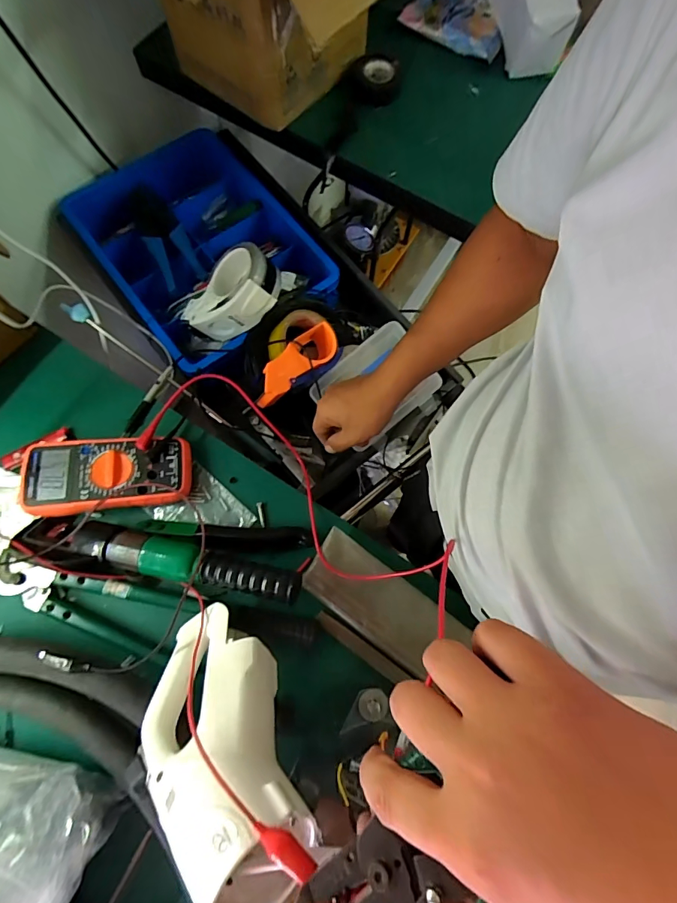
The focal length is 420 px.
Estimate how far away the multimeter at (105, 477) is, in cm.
47.4
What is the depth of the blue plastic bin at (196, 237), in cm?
69.6
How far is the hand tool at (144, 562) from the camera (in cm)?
44.3
